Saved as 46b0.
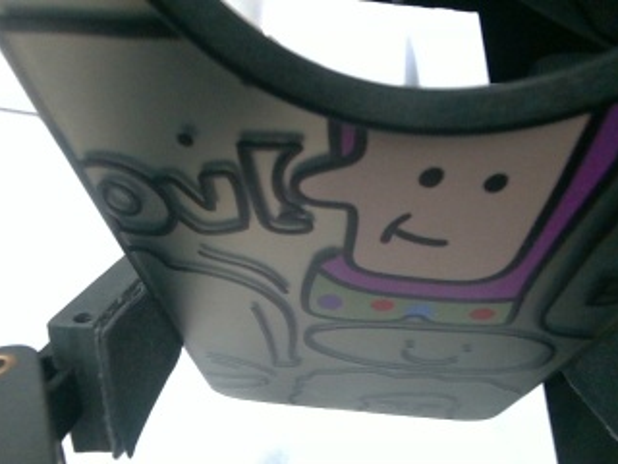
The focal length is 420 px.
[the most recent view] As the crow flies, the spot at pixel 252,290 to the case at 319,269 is 0.5 inches.
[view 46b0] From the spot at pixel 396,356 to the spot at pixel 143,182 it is 2.2 inches.
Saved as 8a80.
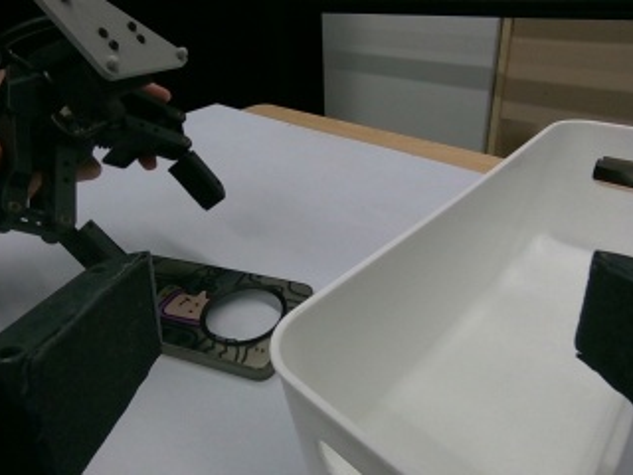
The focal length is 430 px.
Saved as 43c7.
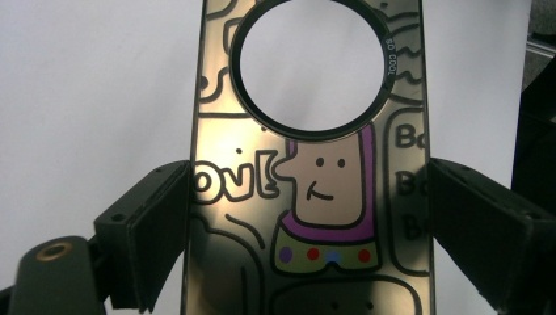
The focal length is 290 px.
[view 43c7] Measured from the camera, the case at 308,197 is 3.3 inches away.
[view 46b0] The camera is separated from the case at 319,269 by 2.2 inches.
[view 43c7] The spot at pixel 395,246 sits 3.2 inches from the camera.
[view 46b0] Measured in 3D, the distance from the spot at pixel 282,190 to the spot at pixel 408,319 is 1.3 inches.
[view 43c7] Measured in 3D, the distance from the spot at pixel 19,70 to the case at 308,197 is 9.8 inches.
